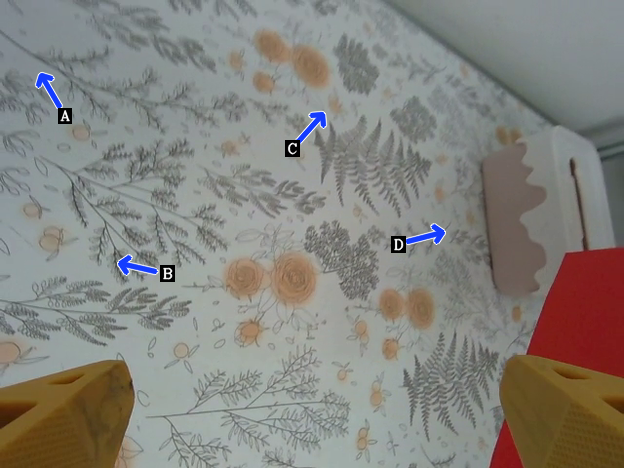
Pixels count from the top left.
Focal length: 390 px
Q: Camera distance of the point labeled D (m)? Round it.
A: The depth of the point labeled D is 0.41 m.
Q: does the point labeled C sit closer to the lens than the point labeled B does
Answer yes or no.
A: No
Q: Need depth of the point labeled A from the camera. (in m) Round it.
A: The distance between the camera and the point labeled A comes out to 0.23 m.
